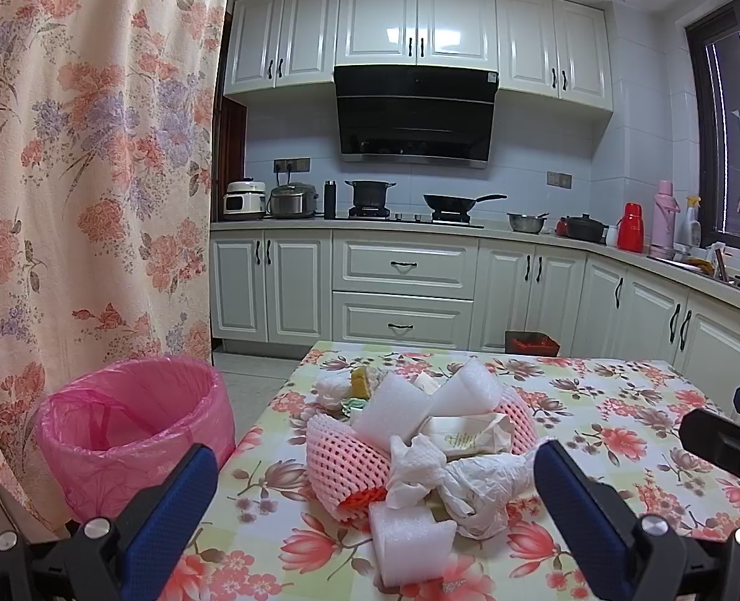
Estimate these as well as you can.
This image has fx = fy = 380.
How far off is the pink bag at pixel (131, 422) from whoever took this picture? The camera is 45.8cm from the pink bag at pixel (131, 422).
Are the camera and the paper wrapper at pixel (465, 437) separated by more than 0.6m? No
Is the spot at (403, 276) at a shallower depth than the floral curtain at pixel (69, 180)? No
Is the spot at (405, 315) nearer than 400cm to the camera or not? Yes
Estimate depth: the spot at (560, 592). Approximately 21.5cm.
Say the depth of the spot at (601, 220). It's 200.5cm away.
